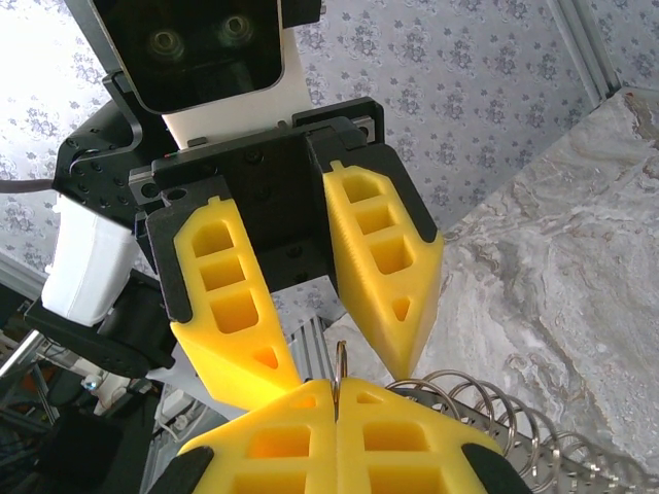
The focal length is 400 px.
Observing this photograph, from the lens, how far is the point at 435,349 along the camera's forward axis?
0.626 metres

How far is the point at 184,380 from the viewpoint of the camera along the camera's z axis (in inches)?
17.85

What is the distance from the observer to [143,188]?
0.143 meters

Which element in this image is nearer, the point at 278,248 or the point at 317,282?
the point at 278,248

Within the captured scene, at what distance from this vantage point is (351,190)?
0.129 meters

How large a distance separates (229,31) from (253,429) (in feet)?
0.334

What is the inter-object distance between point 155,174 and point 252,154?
0.106 ft

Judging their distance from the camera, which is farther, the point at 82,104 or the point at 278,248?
the point at 82,104

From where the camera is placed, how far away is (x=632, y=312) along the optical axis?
0.465 m

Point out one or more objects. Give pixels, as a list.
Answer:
- keyring [338, 359]

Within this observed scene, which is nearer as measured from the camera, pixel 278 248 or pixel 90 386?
pixel 278 248

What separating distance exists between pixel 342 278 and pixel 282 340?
0.046 meters

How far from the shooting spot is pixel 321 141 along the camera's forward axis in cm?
13.6

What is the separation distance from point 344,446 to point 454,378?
557 millimetres

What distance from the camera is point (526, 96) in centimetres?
74.7

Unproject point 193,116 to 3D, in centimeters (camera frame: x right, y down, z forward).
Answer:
(-4.8, -4.6, 14.0)

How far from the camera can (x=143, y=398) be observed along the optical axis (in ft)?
4.436

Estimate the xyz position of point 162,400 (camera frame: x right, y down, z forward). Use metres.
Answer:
(-0.460, 0.418, 1.089)
